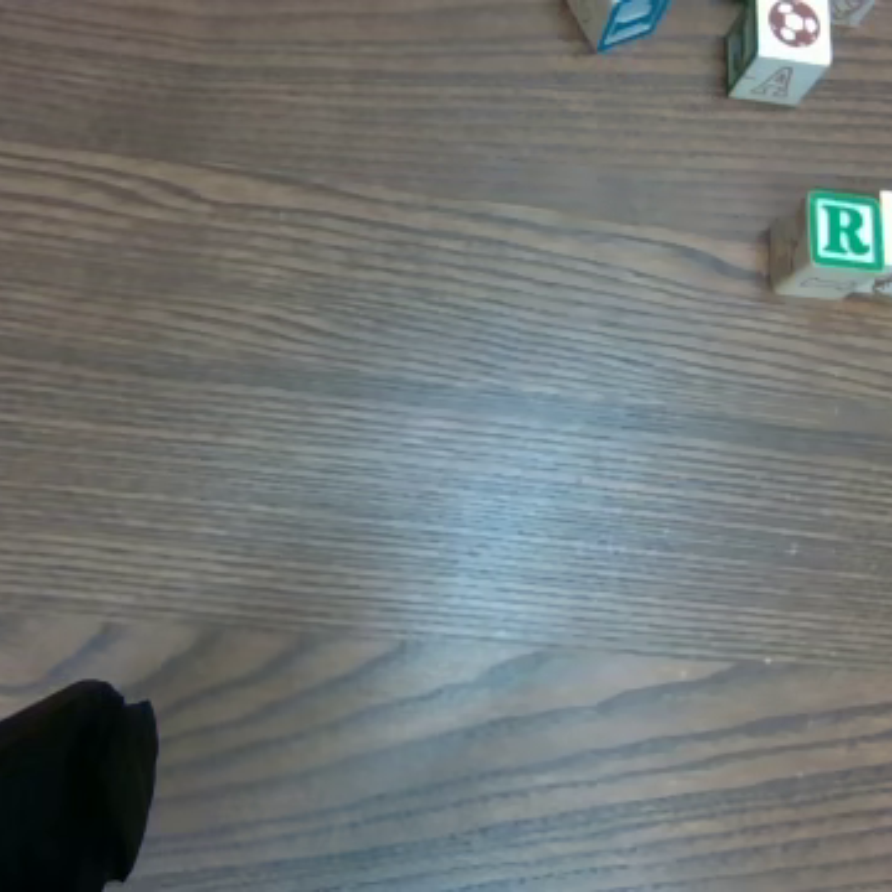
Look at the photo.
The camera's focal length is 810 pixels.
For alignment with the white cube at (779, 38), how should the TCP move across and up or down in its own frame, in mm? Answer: 99 right; 78 up
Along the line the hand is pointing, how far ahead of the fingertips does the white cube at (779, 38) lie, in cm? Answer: 27.3
